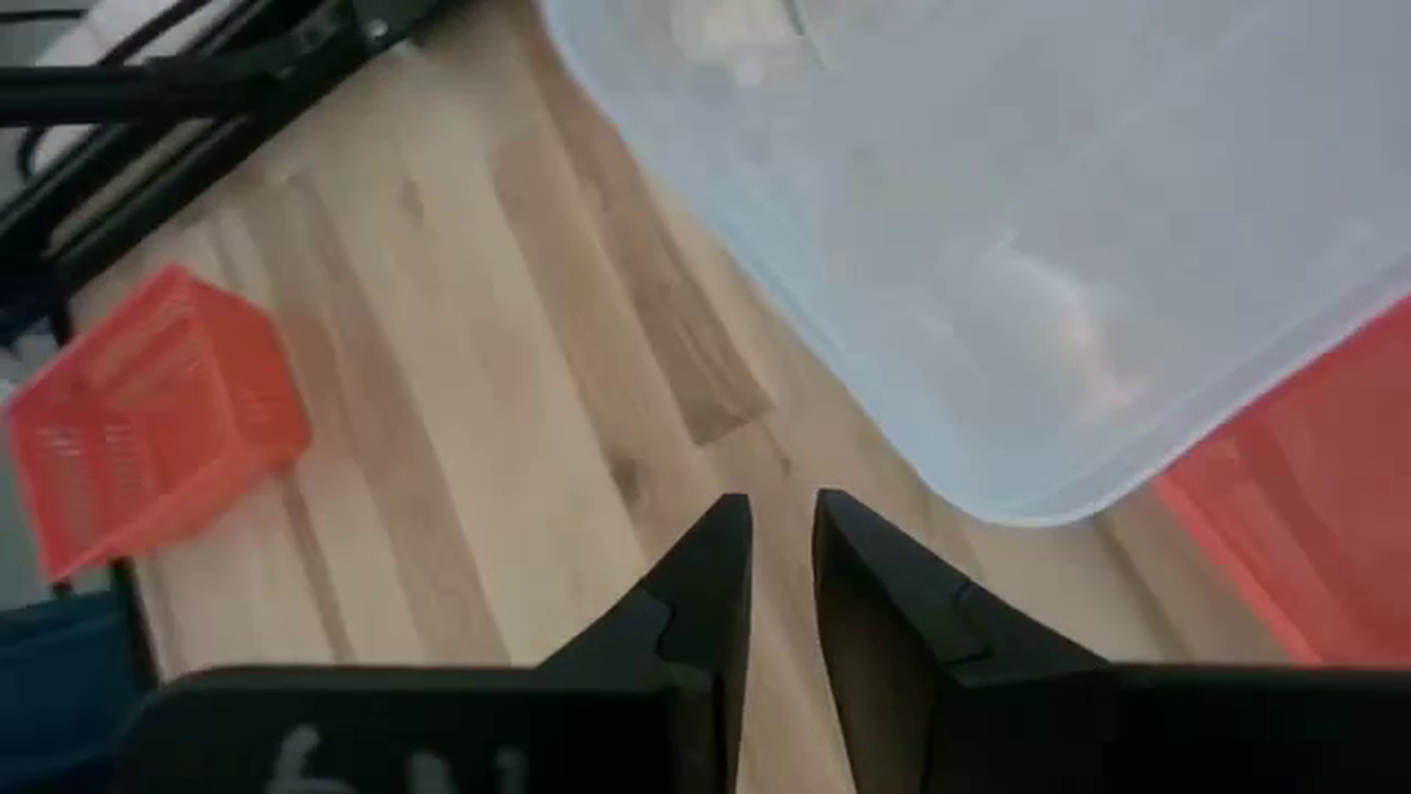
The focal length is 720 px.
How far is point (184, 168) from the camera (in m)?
0.436
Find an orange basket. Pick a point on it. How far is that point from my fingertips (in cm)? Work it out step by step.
Where the fingertips would meet: pixel (783, 520), depth ≈ 10.9 cm
Orange basket: pixel (155, 420), depth ≈ 43.2 cm
Ahead = object depth - fingertip depth = 43.2 - 10.9 = 32.3 cm
Right of the fingertips ≈ -35.3 cm
Down from the fingertips ≈ -0.5 cm
Total distance = sqrt(ahead^2 + right^2 + down^2) = sqrt(32.3^2 + (-35.3)^2 + (-0.5)^2) = 47.9 cm
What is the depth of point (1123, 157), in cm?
27.1
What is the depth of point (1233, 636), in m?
0.248
